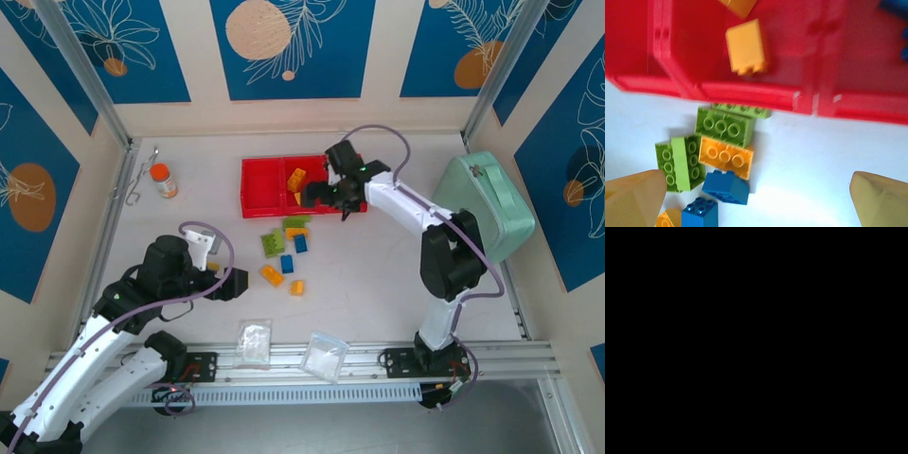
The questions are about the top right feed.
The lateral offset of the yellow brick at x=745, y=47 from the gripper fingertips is 0.5 in to the left.
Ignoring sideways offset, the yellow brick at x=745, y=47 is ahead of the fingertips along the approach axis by 4.4 in.
